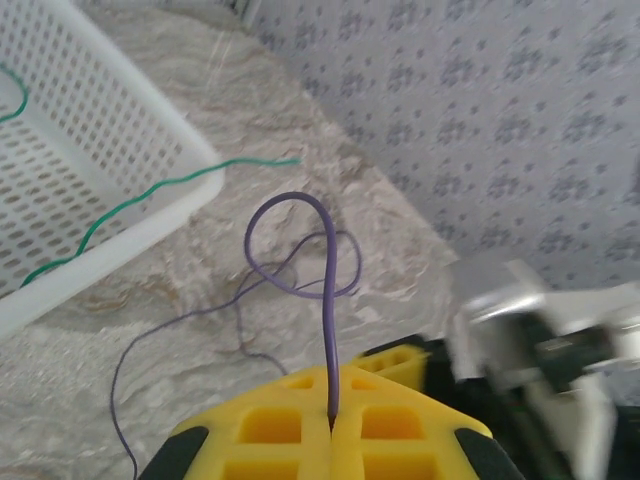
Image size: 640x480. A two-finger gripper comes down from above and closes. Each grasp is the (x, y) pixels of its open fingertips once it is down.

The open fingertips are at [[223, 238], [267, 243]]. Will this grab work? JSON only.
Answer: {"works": true}

